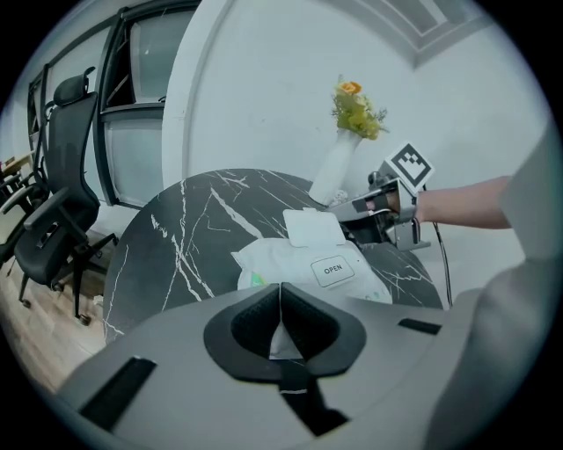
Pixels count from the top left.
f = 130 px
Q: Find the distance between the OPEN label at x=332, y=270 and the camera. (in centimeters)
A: Close to 12.8 centimeters.
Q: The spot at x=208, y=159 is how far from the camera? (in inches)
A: It's roughly 20.9 inches from the lens.
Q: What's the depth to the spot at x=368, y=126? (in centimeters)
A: Maybe 27.3 centimeters.
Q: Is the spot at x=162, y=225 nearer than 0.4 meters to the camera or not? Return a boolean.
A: true
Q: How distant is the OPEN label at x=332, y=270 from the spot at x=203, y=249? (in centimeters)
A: Roughly 16.4 centimeters.
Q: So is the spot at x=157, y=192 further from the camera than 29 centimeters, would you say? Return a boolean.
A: true
